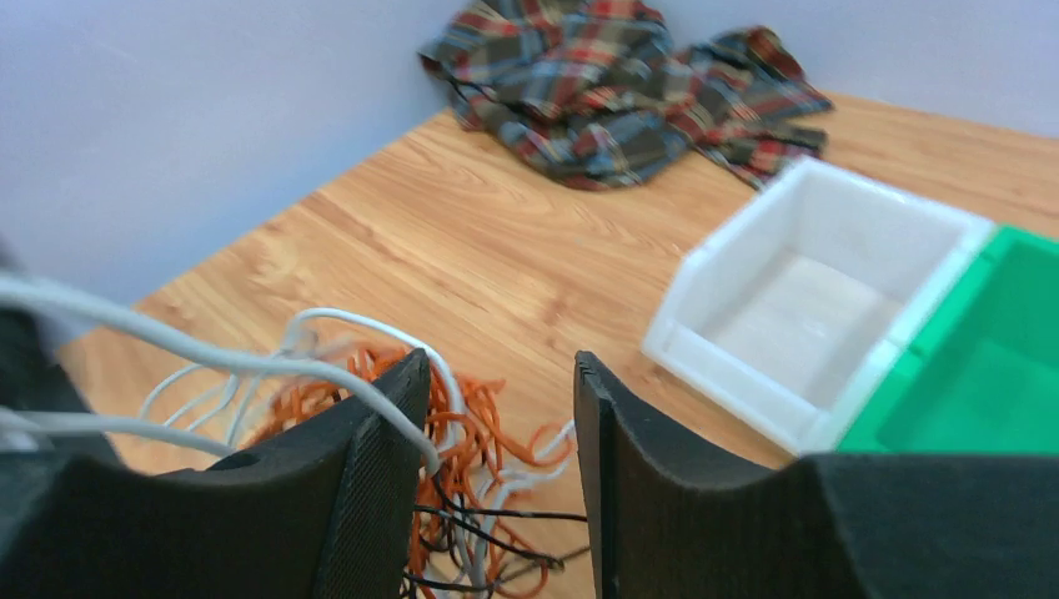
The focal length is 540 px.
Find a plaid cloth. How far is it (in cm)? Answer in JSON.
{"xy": [567, 75], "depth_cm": 56.4}
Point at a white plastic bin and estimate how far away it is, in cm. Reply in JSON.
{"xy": [807, 290], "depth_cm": 39.5}
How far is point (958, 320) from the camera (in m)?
0.27
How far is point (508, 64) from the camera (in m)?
0.60
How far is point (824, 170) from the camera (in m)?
0.37
